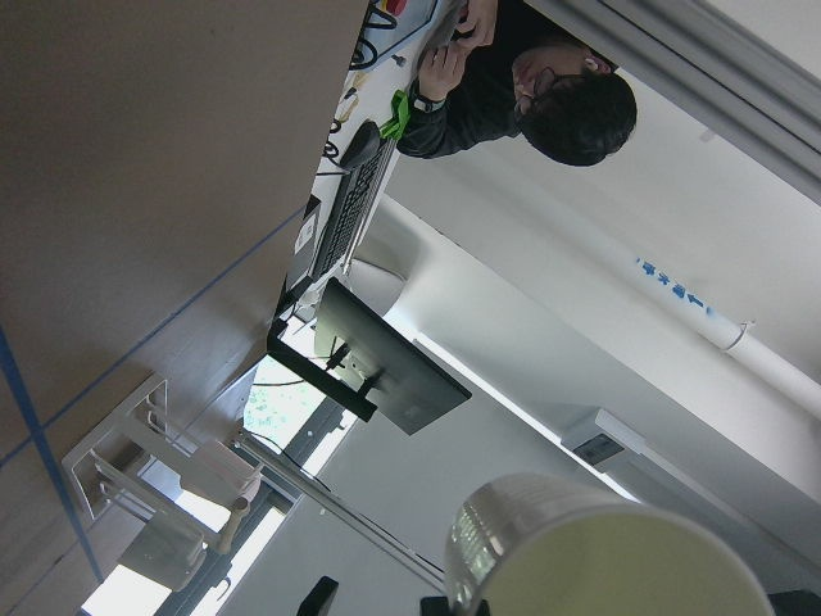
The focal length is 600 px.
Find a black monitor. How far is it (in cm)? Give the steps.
Location: (372, 356)
Edges: (317, 311), (440, 415)
Apparent size = sqrt((440 - 317)^2 + (415 - 311)^2) = 161 px
True size ≈ 31.4 cm
Distance from the camera = focal length * true size / apparent size = 600 * 31.4 / 161 = 117.0 cm
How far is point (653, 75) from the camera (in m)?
0.444
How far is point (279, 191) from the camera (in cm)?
65.3
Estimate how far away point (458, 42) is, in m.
1.093
